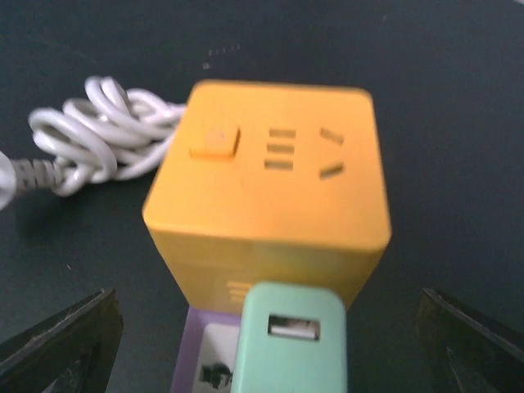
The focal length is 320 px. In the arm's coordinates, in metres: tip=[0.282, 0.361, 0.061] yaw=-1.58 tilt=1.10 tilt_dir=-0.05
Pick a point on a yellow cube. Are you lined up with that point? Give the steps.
Yellow cube: pixel (268, 191)
Spot straight below the gripper: (268, 309)
Gap right in the image ≈ -0.002 m
Gap up in the image ≈ 0.017 m
Image right, in the arm's axes = (cos(yaw), sin(yaw)) = (cos(-1.58), sin(-1.58)) = (-0.009, -1.000)
Image up, in the arm's axes = (-sin(yaw), cos(yaw)) = (1.000, -0.009)
Move = gap right × image right + gap up × image up = -0.002 × (-0.009, -1.000) + 0.017 × (1.000, -0.009) = (0.017, 0.002) m
Target = tip + move = (0.282, 0.361) + (0.017, 0.002) = (0.299, 0.363) m
Distance to move = √(0.017² + 0.002²) = 0.017 m
Lined up (within 0.02 m)? 0.017 < 0.02, so yes
